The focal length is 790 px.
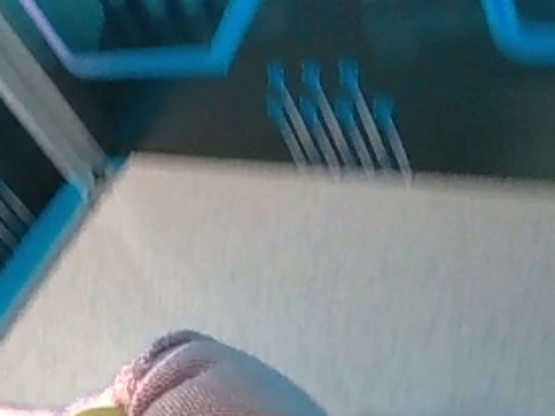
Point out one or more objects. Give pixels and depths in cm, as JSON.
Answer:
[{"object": "t-shirt", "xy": [194, 378], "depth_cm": 8.4}]

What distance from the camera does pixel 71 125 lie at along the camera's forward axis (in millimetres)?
933

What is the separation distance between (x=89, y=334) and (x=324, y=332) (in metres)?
0.244

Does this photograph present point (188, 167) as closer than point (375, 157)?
No

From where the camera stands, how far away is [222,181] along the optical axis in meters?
0.850

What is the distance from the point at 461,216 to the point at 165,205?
31.6cm

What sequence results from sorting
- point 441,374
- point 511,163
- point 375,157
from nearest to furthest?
point 441,374 → point 511,163 → point 375,157

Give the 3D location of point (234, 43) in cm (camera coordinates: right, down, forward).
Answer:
(-3.9, -14.8, 70.5)

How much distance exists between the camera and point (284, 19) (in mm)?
657

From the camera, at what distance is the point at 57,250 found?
2.924ft

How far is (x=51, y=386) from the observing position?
2.423 feet

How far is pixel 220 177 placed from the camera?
0.852 meters

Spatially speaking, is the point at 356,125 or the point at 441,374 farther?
the point at 356,125

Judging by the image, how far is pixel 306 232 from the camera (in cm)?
75.1

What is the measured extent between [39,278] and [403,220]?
40.8 cm

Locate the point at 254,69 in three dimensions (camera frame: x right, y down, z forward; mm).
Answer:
(-22, -127, 721)

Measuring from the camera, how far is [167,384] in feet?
0.279

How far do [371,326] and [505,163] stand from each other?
173 mm
